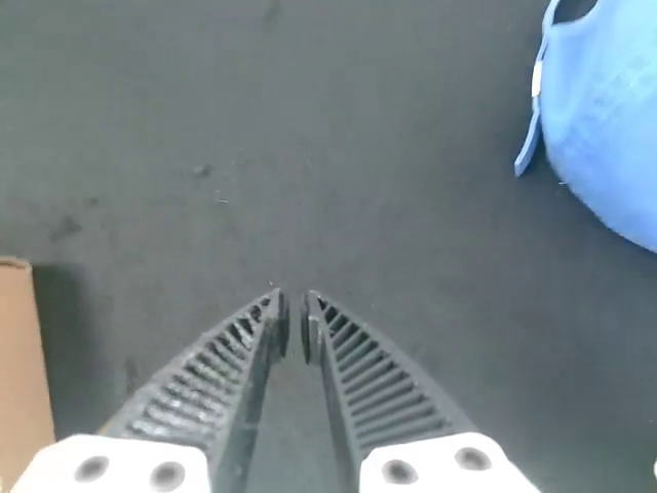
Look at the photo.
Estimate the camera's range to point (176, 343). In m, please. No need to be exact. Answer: 0.27 m
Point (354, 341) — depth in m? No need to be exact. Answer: 0.11 m
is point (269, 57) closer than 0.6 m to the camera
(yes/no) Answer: yes
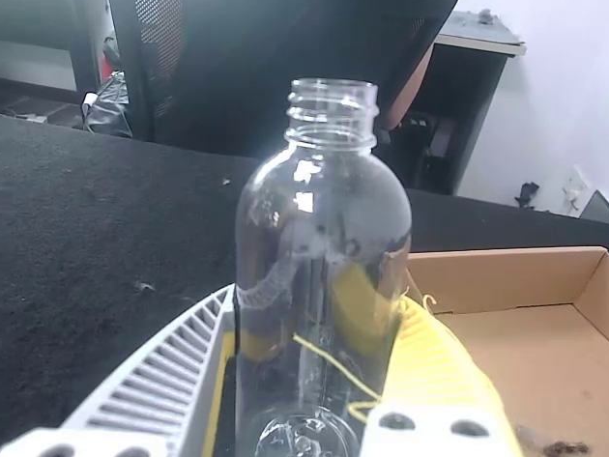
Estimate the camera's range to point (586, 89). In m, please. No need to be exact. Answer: 1.50 m
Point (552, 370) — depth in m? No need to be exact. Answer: 0.28 m
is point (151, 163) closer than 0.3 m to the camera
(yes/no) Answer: no
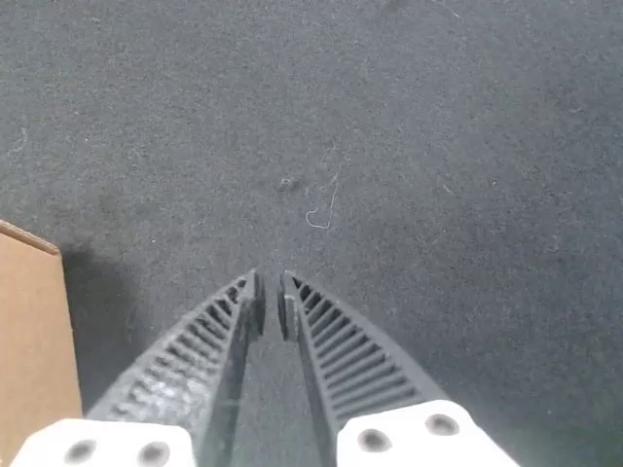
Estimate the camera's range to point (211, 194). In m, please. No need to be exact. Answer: 0.20 m
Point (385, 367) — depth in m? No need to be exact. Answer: 0.09 m
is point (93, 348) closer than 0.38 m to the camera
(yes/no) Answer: yes
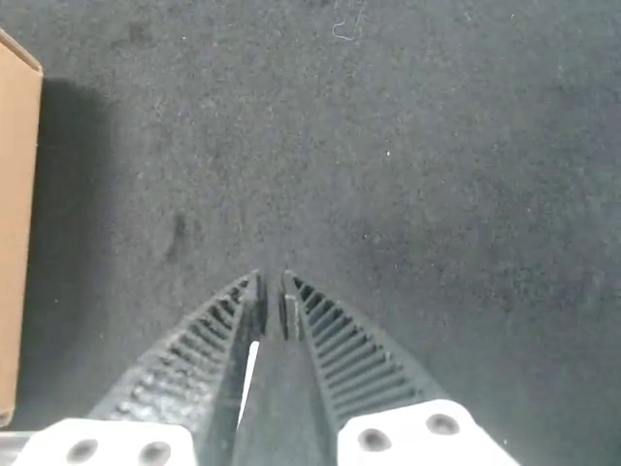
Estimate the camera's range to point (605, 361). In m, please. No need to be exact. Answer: 0.17 m
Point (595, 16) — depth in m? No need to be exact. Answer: 0.19 m
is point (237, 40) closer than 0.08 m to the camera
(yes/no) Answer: no
